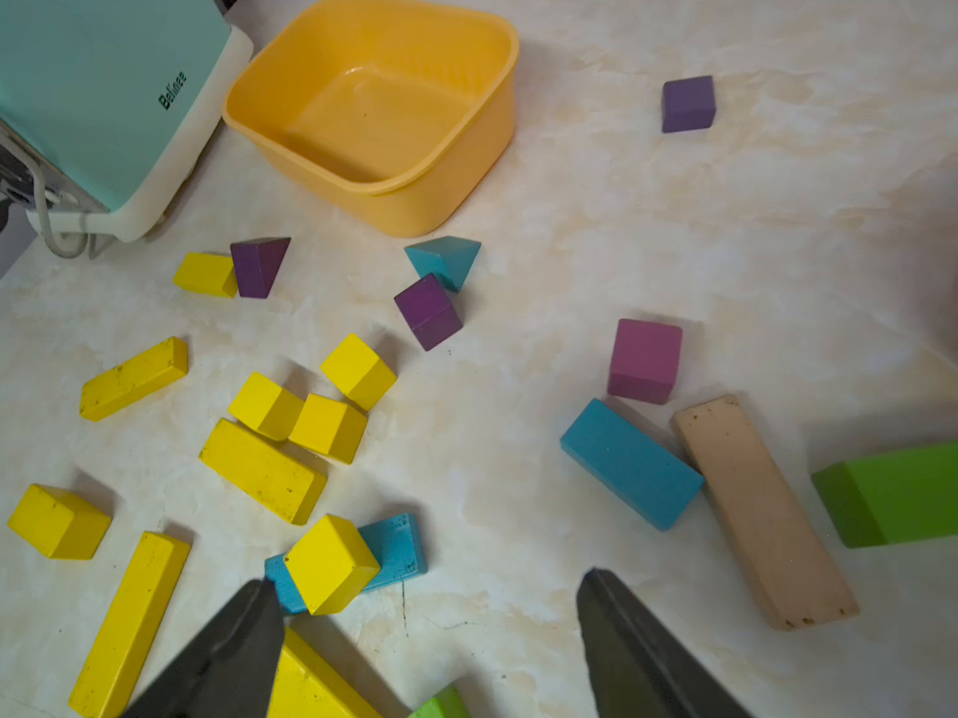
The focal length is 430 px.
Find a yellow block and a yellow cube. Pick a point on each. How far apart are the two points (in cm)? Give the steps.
Yellow block: pixel (128, 631), depth: about 25.7 cm
Yellow cube: pixel (330, 560), depth: about 20.8 cm
Difference in the image plane: about 14.4 cm
Depth difference = 25.7 - 20.8 = 4.9 cm
Distance = sqrt(difference in the image plane^2 + depth difference^2) = sqrt(14.4^2 + 4.9^2) = 15.2 cm
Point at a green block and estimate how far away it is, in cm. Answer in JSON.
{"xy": [928, 502], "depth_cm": 16.3}
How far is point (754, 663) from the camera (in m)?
0.18
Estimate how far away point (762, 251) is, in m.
0.25
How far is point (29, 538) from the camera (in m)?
0.29
